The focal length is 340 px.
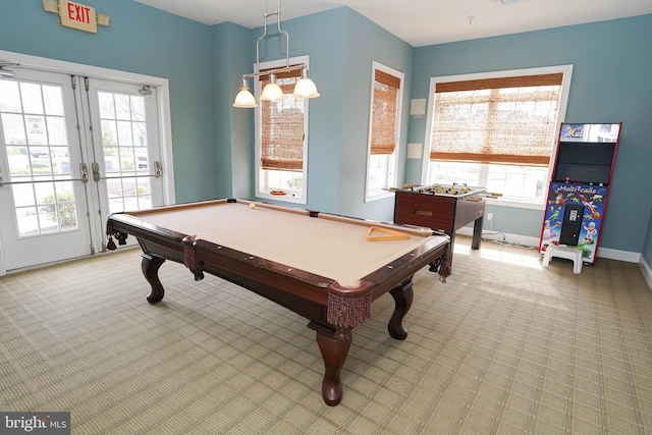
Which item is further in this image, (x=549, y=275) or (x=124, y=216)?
(x=549, y=275)

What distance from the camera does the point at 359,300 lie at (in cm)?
137

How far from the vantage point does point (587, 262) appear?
12.8 feet

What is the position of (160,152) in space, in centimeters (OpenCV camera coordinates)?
(-206, -81, 425)

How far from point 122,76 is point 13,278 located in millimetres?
2269

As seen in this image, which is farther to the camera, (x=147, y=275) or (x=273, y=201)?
(x=273, y=201)

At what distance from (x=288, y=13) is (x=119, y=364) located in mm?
3770

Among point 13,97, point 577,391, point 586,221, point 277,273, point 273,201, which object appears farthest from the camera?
point 273,201

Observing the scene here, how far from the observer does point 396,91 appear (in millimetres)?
4934

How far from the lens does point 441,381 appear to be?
1941 millimetres

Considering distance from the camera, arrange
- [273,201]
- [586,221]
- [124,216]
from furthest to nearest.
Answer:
[273,201] > [586,221] > [124,216]

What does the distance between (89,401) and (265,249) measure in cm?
116

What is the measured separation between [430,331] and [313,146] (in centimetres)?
256

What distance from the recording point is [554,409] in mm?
1756

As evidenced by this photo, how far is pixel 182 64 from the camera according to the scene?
4.21 metres

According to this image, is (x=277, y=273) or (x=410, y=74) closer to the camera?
(x=277, y=273)

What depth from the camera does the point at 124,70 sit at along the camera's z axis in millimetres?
3699

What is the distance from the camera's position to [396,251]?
1934 millimetres

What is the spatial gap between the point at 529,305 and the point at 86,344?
133 inches

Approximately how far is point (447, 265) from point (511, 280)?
1704 mm

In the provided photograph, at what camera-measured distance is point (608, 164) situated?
12.3 ft

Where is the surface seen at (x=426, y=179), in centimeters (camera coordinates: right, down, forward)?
(158, -59, 536)

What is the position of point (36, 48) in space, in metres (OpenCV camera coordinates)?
(-2.63, -1.54, 3.10)
